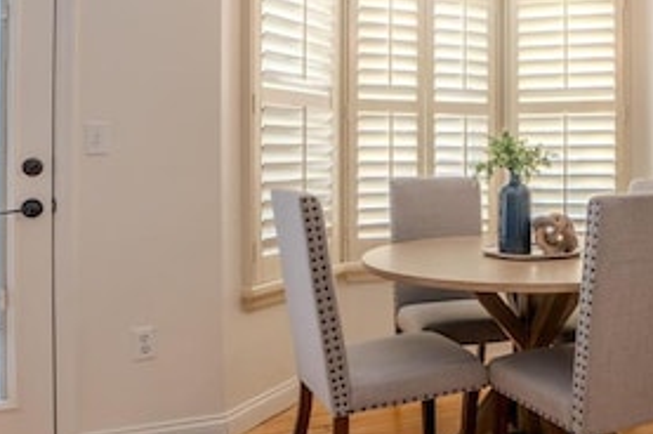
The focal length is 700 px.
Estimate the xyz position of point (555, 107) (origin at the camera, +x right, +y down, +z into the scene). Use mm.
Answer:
(1182, -566, 3437)

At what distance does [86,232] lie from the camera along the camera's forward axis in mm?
2680

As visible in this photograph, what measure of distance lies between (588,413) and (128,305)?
1.70 m

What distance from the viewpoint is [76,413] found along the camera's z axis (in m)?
2.71

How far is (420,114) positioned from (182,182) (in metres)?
1.28

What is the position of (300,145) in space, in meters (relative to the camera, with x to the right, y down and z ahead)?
(-0.09, -0.32, 3.14)

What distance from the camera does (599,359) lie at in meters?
1.67

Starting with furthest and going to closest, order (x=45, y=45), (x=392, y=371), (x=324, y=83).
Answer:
(x=324, y=83), (x=45, y=45), (x=392, y=371)

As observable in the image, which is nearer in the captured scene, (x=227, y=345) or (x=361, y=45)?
(x=227, y=345)

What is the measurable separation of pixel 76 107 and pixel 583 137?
2.27m

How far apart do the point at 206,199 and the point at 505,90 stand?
1.69 metres

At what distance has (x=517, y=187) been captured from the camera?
2.32 metres

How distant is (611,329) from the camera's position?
166 cm

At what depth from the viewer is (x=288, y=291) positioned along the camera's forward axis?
7.42 ft

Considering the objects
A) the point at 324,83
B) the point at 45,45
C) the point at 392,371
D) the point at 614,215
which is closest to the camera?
the point at 614,215

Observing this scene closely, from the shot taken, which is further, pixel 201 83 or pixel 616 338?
pixel 201 83

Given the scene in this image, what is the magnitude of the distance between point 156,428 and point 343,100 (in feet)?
5.21

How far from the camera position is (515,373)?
6.46ft

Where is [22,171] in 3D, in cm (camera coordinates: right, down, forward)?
(-98, -16, 264)

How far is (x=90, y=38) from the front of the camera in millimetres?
2642

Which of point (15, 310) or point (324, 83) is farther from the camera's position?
point (324, 83)

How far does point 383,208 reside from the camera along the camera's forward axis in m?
3.44

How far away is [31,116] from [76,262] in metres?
0.52
